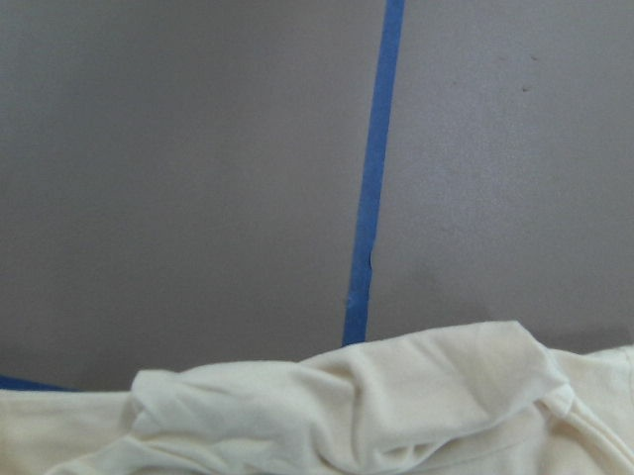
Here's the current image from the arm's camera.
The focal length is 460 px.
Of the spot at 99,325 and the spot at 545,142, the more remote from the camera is the spot at 545,142.
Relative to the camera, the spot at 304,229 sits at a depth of 21.8 centimeters.
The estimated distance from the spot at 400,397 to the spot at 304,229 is 8.6 centimeters.
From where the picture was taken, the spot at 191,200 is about 22.0 centimeters away.
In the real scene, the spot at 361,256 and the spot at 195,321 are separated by 8.1 centimeters, point to point.
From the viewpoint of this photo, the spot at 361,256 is 21.5 centimeters away.
